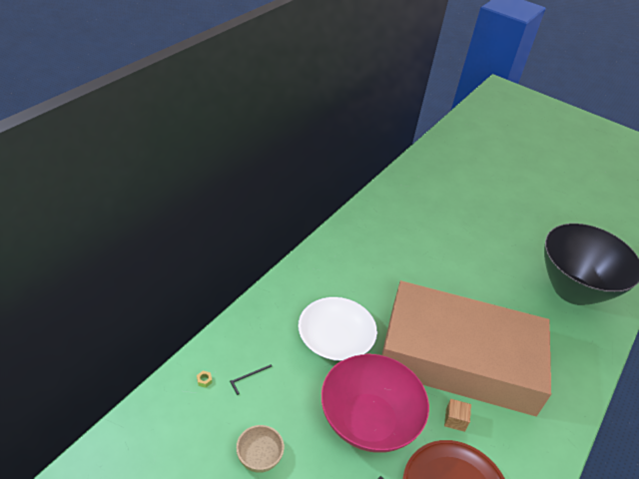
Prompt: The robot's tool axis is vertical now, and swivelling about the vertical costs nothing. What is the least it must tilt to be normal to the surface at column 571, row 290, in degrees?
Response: Around 65 deg

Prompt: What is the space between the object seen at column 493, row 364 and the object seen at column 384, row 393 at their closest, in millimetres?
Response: Around 5mm

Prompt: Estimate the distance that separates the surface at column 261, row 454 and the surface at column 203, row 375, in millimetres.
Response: Around 144mm

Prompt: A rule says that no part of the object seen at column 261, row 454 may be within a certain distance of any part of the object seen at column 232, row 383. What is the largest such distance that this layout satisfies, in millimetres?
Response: Around 64mm

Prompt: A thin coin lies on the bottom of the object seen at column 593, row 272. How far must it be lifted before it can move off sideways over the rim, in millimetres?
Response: Around 84mm

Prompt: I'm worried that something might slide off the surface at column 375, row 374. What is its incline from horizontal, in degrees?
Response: Around 50 deg

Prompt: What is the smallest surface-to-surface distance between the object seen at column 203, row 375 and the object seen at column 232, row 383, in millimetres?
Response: Around 24mm

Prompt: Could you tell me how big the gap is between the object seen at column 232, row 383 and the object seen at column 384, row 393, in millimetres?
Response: Around 94mm

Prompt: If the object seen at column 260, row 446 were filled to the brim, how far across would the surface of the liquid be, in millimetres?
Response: Around 56mm

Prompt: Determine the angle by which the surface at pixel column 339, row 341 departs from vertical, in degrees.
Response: Around 90 deg

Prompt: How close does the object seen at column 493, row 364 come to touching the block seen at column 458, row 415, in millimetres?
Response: Around 28mm

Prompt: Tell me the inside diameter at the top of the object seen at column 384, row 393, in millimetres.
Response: Around 141mm

